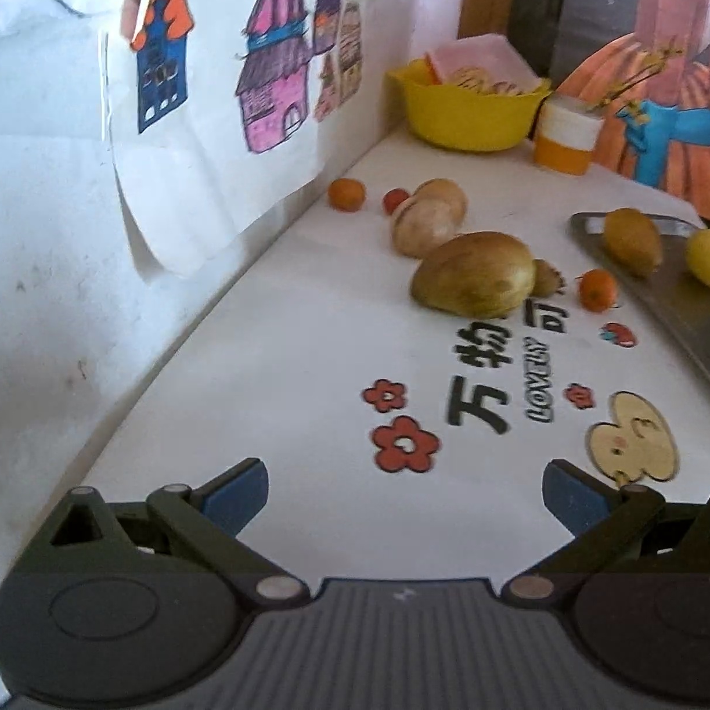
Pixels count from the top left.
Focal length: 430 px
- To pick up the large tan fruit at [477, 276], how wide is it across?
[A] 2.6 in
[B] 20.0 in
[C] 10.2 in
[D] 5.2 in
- [A]
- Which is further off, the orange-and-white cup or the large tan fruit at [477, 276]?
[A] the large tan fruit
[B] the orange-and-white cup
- [B]
